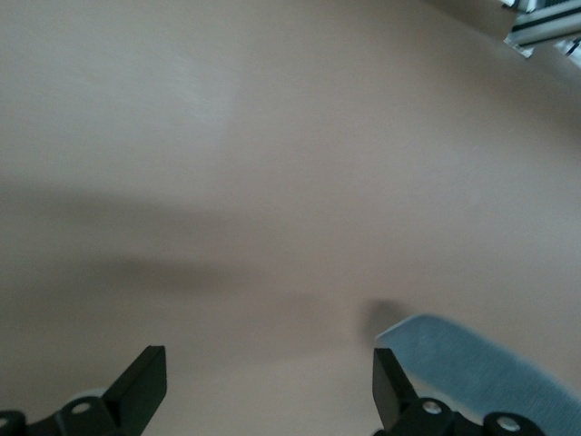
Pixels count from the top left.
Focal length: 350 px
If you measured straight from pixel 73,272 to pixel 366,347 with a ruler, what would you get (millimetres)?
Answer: 431mm
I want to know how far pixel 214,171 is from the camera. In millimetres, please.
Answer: 409mm
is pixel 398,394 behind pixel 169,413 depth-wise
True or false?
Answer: false
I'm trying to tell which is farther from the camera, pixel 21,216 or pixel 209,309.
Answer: pixel 209,309
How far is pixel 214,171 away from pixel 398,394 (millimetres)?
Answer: 341mm
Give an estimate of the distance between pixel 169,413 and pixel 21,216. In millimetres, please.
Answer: 305mm
